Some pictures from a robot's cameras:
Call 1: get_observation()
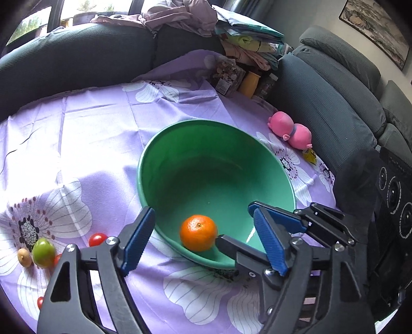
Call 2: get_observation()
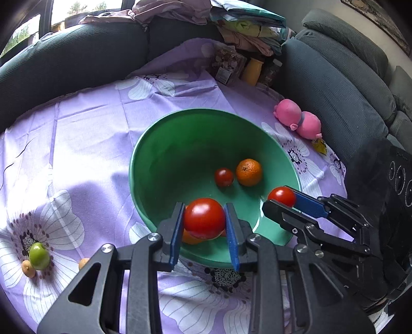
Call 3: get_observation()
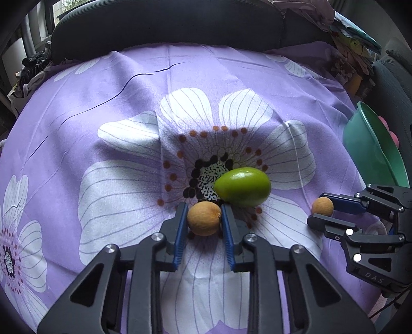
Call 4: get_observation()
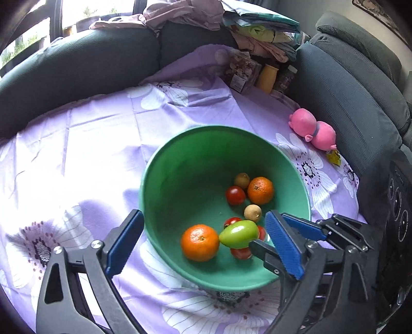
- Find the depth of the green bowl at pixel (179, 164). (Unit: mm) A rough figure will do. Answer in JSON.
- {"answer_mm": 226}
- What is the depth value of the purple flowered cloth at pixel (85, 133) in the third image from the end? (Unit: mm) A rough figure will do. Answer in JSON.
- {"answer_mm": 225}
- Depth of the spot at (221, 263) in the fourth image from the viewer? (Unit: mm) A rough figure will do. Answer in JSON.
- {"answer_mm": 178}
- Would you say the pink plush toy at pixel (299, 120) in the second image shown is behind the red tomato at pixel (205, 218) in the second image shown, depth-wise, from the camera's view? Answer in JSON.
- {"answer": true}
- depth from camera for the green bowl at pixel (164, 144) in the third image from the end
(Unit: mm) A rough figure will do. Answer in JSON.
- {"answer_mm": 213}
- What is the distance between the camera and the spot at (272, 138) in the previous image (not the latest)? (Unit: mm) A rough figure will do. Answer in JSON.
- {"answer_mm": 141}
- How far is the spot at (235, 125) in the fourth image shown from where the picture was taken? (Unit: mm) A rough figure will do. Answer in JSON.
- {"answer_mm": 348}
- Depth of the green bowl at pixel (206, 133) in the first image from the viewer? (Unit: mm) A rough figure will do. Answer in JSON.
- {"answer_mm": 247}
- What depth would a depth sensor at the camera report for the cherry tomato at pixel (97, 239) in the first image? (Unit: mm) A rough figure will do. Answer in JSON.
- {"answer_mm": 131}
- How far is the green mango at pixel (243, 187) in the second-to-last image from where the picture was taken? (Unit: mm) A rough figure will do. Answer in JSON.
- {"answer_mm": 111}
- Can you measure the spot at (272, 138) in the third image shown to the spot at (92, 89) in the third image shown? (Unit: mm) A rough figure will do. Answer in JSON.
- {"answer_mm": 271}
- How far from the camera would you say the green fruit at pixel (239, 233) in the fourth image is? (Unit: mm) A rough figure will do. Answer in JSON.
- {"answer_mm": 160}
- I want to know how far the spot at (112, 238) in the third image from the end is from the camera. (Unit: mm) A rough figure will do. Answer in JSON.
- {"answer_mm": 142}
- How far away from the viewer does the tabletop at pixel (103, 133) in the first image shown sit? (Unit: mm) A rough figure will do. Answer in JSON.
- {"answer_mm": 244}
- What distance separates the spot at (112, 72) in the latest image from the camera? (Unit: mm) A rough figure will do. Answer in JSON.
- {"answer_mm": 334}
